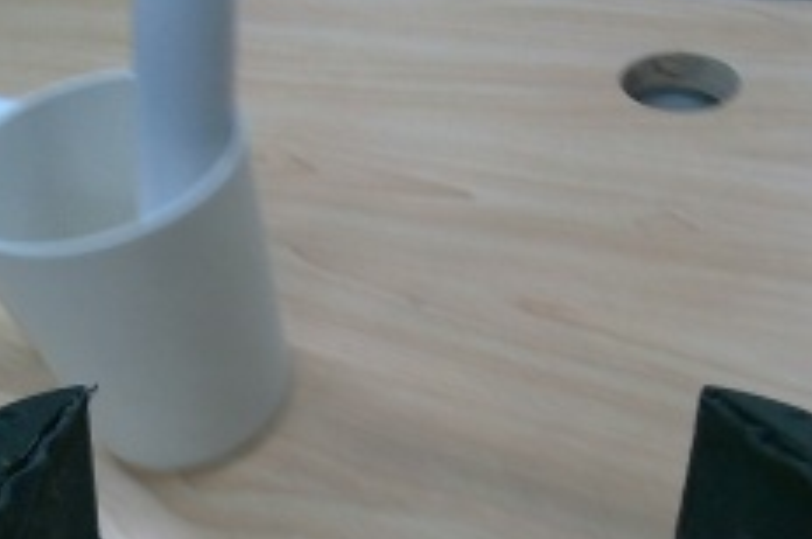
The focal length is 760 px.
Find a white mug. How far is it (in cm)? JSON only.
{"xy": [134, 292], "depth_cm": 18.1}
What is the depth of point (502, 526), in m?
0.213
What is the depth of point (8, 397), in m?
0.271
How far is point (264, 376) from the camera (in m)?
0.230
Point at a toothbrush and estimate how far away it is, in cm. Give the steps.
Position in the image: (194, 43)
Edges: (138, 87), (232, 87)
Span in the image = 232 − 138 = 94 px
Real span ≈ 2.3 cm
Distance from the camera = focal length × real span / span in the image = 760 × 2.3 / 94 = 18.6 cm
